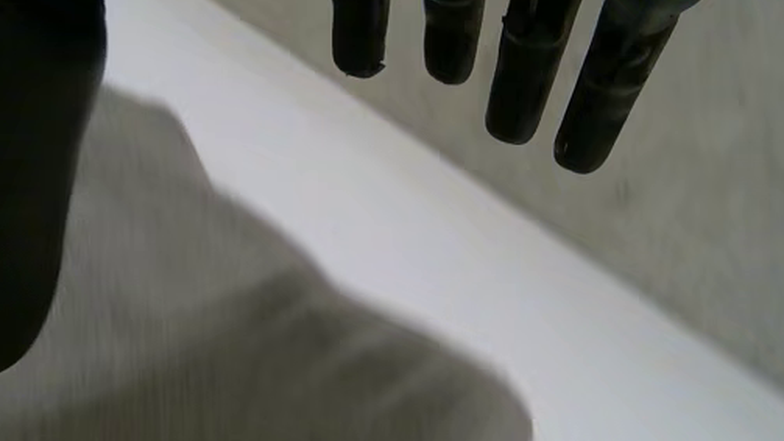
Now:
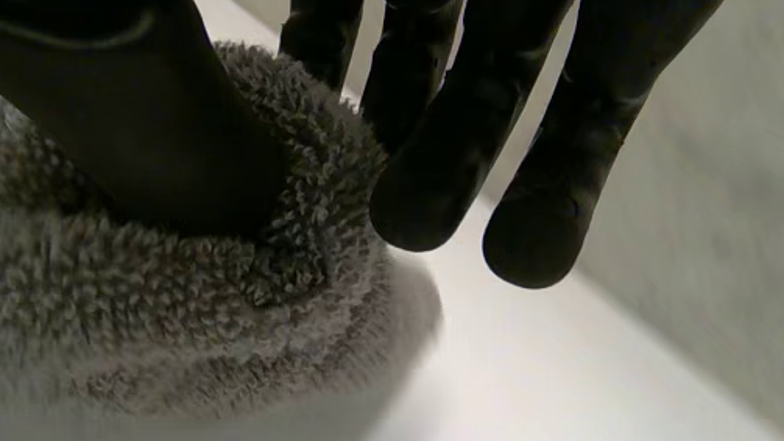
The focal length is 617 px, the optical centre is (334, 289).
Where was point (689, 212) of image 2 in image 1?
out of view
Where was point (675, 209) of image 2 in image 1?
[783, 245]
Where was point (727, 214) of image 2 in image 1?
out of view
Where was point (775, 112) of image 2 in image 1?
out of view
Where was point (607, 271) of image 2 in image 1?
[709, 312]
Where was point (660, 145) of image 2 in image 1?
[761, 180]
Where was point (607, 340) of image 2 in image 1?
[721, 390]
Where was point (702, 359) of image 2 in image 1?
out of view
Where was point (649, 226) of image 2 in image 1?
[754, 264]
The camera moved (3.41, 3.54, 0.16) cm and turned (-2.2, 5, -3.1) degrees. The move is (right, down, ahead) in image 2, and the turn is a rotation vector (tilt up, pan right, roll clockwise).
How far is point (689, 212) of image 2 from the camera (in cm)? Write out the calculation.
In image 1: out of view, so can't triangulate
Depth ≈ 57.8 cm
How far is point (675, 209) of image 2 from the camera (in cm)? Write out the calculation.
In image 1: (783, 245)
Lens distortion: small
Without the rotation = (783, 245) rotated by (2.2, -5, 3.1) degrees = (709, 246)
Parallax in y = 246 - 209 = 37 px
Pixels from centre = 246 - 289 = -43 px
Depth = (focal length × move down - pixels from centre × move ahead) / parallax = (617 × 3.54 - (-43) × 0.16) / 37 = (2184.18 - (-6.88)) / 37 = 2191.06 / 37 = 59.2 cm
